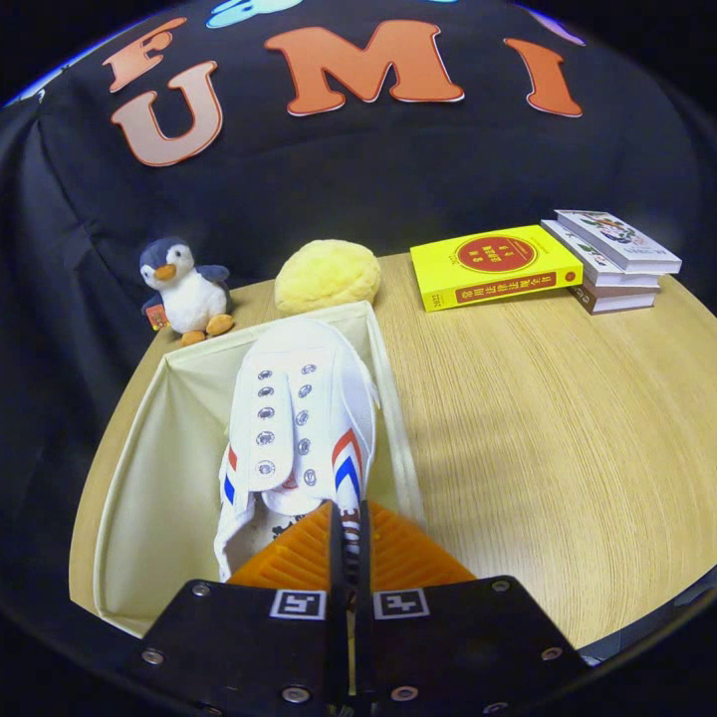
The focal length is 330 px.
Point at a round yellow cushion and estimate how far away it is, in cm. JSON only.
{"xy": [326, 276], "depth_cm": 44.5}
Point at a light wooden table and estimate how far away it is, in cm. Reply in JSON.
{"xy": [558, 438], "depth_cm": 28.8}
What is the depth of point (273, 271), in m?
0.784
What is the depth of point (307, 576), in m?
0.085
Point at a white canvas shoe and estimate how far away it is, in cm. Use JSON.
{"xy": [297, 418], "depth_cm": 16.4}
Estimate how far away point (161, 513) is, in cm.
21.3
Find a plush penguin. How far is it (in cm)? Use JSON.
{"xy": [186, 288], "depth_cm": 52.5}
